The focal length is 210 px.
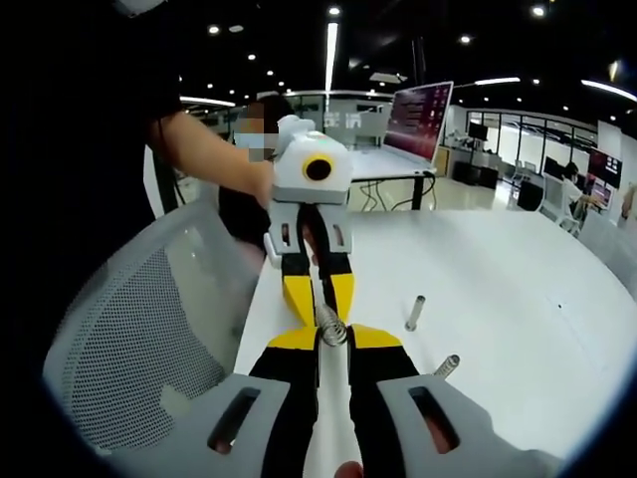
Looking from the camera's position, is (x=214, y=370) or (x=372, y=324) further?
(x=372, y=324)

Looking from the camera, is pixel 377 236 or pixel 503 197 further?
pixel 503 197

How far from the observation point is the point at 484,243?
44.2cm

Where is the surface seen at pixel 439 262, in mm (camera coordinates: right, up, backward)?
(231, -57, -388)

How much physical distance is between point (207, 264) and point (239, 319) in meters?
0.095

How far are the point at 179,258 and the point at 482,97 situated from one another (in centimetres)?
657.2

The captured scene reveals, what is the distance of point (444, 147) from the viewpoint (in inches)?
164.00

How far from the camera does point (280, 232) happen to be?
19.7 cm

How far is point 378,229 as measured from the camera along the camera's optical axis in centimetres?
52.3

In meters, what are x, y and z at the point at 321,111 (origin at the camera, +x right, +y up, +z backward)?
(-0.136, 3.313, -4.991)

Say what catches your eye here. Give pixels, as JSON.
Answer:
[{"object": "grey mesh chair", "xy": [149, 328]}]

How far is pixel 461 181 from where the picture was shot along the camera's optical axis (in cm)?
416.0

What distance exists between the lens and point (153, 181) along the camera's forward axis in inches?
61.21

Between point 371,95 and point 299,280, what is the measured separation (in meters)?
6.008

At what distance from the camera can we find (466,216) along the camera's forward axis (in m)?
0.596

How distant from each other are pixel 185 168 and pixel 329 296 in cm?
31.1

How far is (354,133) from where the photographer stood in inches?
199.64

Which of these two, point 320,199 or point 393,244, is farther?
point 393,244
